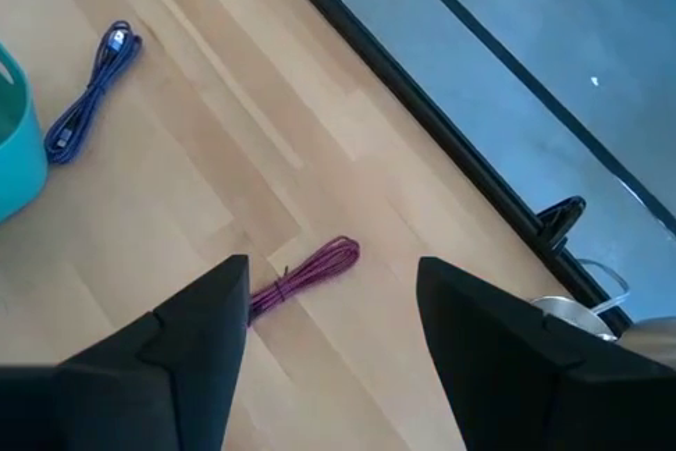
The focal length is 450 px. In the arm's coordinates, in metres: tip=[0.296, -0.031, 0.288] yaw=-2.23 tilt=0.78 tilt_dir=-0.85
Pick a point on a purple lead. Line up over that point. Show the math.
Purple lead: at (323, 262)
Spot straight below the gripper: (243, 358)
Offset right in the picture ≈ 0.069 m
Offset up in the picture ≈ 0.087 m
Picture right, in the arm's axes = (cos(yaw), sin(yaw)) = (cos(-2.23), sin(-2.23)) = (-0.612, -0.790)
Picture up, in the arm's axes = (-sin(yaw), cos(yaw)) = (0.790, -0.612)
Move = offset right × picture right + offset up × picture up = 0.069 × (-0.612, -0.790) + 0.087 × (0.790, -0.612) = (0.027, -0.108) m
Target = tip + move = (0.296, -0.031) + (0.027, -0.108) = (0.323, -0.139) m
Distance to move = √(0.027² + (-0.108)²) = 0.111 m
Lined up before the move (within 0.02 m)? 0.111 ≥ 0.02, so no
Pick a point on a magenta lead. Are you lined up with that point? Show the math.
Magenta lead: at (301, 277)
Spot straight below the gripper: (243, 358)
Offset right in the picture ≈ 0.049 m
Offset up in the picture ≈ 0.071 m
Picture right, in the arm's axes = (cos(yaw), sin(yaw)) = (cos(-2.23), sin(-2.23)) = (-0.612, -0.790)
Picture up, in the arm's axes = (-sin(yaw), cos(yaw)) = (0.790, -0.612)
Move = offset right × picture right + offset up × picture up = 0.049 × (-0.612, -0.790) + 0.071 × (0.790, -0.612) = (0.026, -0.082) m
Target = tip + move = (0.296, -0.031) + (0.026, -0.082) = (0.322, -0.113) m
Distance to move = √(0.026² + (-0.082)²) = 0.086 m
Lined up (within 0.02 m)? 0.086 ≥ 0.02, so no
